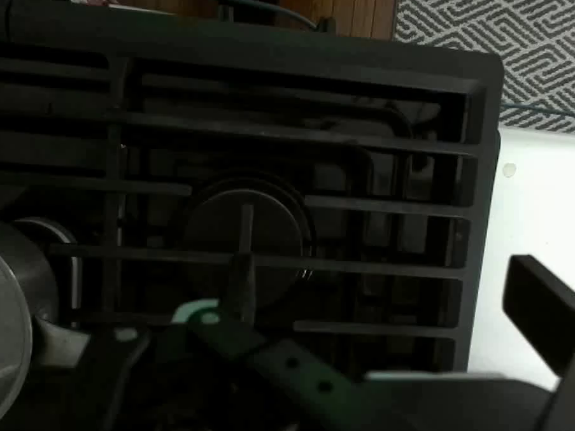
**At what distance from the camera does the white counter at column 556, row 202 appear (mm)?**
I'd say 408 millimetres.

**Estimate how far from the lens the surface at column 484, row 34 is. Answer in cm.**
The depth is 133.3 centimetres.

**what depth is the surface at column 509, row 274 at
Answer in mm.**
I'd estimate 157 millimetres.

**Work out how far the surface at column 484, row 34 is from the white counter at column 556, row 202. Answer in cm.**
Looks like 110.4 centimetres.

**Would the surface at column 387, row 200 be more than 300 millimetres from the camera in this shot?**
yes

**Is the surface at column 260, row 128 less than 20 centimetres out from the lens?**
no

